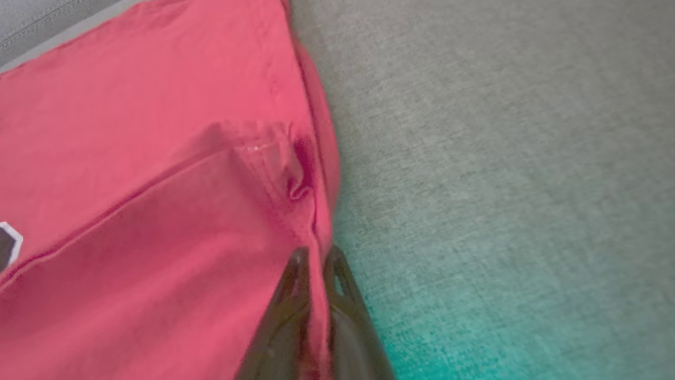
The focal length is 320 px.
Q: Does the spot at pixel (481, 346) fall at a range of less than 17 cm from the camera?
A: yes
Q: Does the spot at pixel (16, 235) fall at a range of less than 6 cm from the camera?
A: no
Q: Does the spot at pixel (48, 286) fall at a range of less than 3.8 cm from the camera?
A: no
